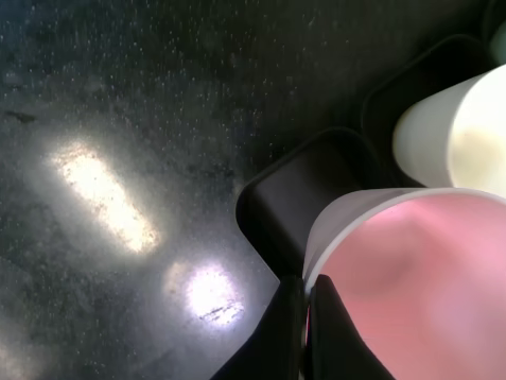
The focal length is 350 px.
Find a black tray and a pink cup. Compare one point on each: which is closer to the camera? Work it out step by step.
Black tray: at (331, 168), depth ≈ 22.9 cm
Pink cup: at (449, 269), depth ≈ 14.1 cm
Comparison: 14.1 < 22.9
Answer: pink cup
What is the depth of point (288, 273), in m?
0.24
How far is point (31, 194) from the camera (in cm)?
20.8
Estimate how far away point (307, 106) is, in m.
0.23
